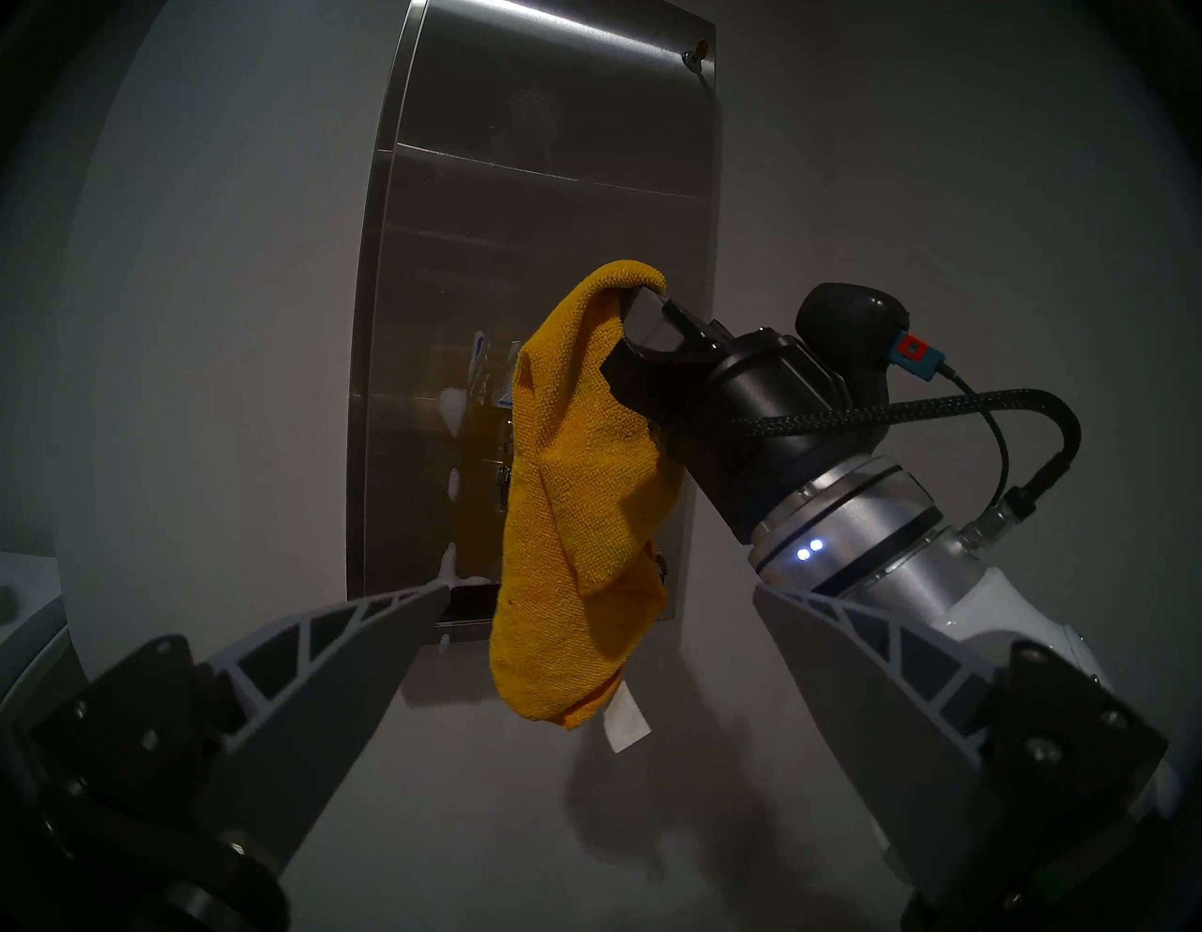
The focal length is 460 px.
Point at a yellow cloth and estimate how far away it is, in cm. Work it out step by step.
Location: (594, 486)
Edges: (510, 486), (675, 501)
Span in the image = √((675 - 510)² + (501 - 486)²) = 166 px
Real span ≈ 9.1 cm
Depth = focal length × real span / span in the image = 460 × 9.1 / 166 = 25.2 cm
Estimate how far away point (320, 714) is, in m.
0.065
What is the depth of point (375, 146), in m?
0.338
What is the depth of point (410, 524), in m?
0.374
